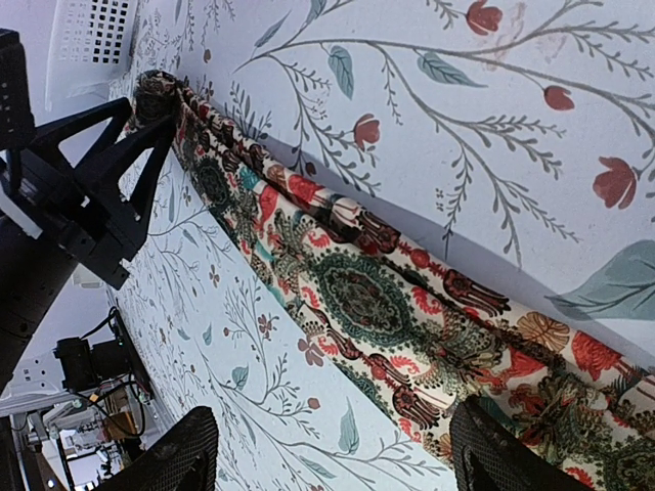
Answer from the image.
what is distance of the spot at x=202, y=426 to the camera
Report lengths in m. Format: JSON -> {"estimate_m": 0.082}
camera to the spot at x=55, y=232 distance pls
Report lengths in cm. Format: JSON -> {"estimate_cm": 12.5}
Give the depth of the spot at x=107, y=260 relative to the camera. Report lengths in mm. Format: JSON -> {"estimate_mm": 162}
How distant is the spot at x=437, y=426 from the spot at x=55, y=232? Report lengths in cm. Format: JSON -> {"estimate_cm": 17.3}
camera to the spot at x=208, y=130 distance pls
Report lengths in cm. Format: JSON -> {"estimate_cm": 17.6}
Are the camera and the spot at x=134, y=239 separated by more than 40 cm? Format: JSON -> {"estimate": false}
